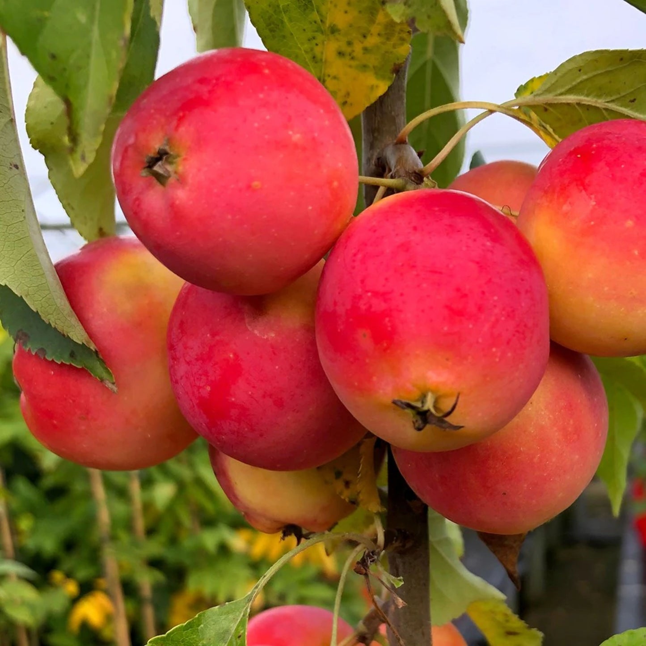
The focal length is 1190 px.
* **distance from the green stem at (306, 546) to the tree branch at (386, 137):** 82 mm.
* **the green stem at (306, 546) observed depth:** 237 mm.
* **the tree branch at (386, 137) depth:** 230 mm.
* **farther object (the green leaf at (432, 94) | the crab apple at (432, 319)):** The green leaf.
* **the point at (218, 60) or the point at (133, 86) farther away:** The point at (133, 86).
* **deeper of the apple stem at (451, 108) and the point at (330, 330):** The apple stem at (451, 108).
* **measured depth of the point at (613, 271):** 197 mm.
